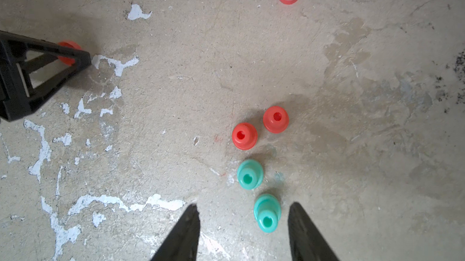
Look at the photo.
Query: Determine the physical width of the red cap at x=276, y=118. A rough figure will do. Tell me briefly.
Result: Approximately 1 inch.
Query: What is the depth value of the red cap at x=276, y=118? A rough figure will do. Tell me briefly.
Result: Its depth is about 7 inches.
